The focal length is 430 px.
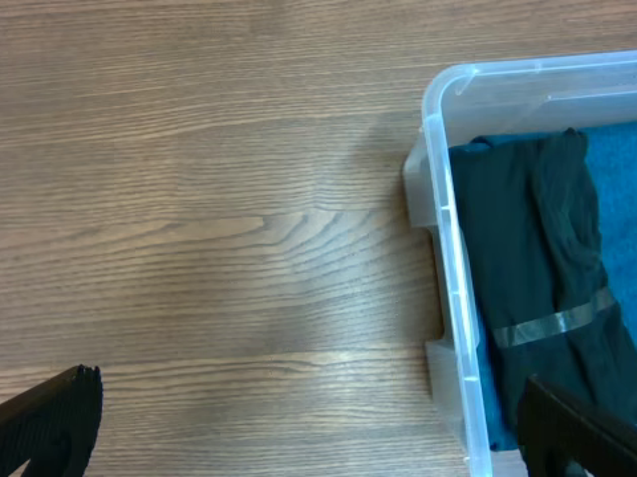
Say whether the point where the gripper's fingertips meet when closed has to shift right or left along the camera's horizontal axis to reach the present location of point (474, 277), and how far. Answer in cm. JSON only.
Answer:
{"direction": "right", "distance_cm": 10.7}

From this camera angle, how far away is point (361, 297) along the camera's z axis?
1.272 feet

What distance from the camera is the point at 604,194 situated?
0.347 m

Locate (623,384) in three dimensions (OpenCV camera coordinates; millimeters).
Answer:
(200, 97, 285)

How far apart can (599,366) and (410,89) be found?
0.275m

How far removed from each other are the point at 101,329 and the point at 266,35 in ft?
1.018

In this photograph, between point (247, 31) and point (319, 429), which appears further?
point (247, 31)

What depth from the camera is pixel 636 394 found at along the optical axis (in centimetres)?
28.7

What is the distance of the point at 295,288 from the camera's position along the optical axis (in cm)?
38.6

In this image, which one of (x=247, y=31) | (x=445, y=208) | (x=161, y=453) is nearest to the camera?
(x=445, y=208)

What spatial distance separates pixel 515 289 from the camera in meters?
0.281

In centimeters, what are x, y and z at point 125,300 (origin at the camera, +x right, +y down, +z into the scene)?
(-17.2, 5.5, 37.8)

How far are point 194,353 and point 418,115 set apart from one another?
298 millimetres

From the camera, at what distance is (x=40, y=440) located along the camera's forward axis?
73 mm

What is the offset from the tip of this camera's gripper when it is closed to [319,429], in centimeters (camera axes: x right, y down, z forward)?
(0.4, 13.4, 28.0)

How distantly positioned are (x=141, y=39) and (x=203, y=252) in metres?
0.212

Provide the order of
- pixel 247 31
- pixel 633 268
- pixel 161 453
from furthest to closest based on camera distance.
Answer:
1. pixel 247 31
2. pixel 161 453
3. pixel 633 268

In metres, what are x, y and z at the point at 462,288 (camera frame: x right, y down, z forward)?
(0.083, 0.029, 0.252)

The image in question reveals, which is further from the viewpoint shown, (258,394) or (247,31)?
(247,31)

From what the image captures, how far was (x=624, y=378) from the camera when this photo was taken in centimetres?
28.6

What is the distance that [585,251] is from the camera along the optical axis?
0.285 m

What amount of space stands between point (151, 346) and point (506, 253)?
297 millimetres

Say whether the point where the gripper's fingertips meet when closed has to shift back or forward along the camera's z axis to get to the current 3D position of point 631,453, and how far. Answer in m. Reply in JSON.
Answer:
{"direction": "back", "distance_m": 0.031}

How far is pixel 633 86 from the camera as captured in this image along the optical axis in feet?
0.999

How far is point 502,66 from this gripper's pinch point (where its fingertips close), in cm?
25.3

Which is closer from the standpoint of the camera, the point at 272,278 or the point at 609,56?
the point at 609,56

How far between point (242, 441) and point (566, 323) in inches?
10.74
